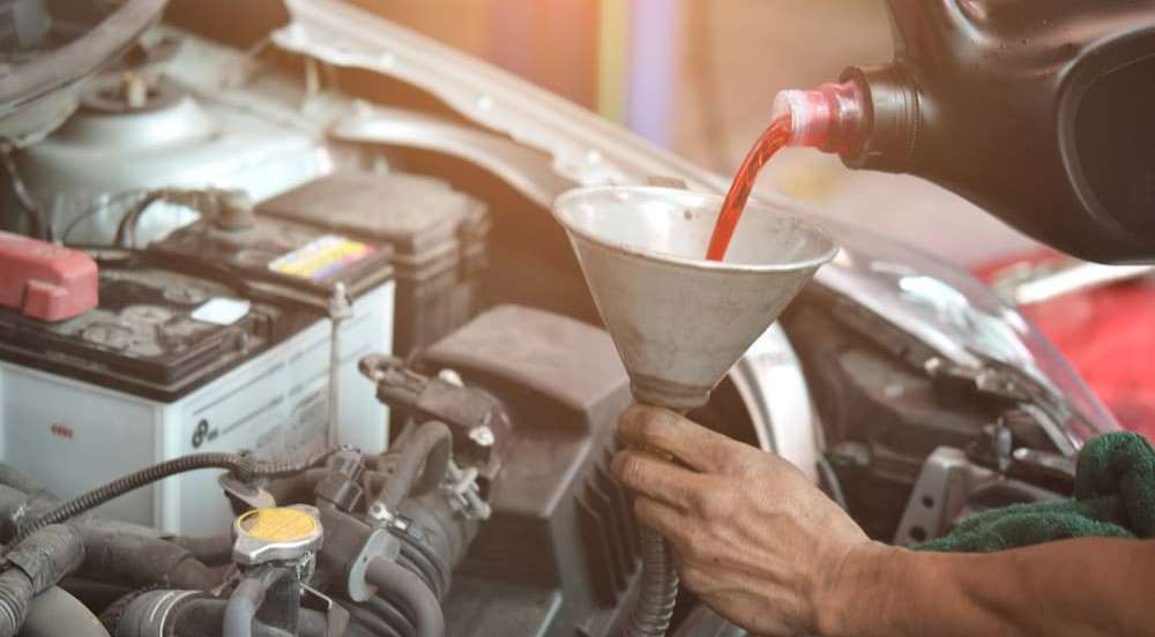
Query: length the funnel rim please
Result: Roughly 158 mm
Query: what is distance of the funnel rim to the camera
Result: Roughly 1026 mm
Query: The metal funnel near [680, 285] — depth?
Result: Roughly 1038 mm
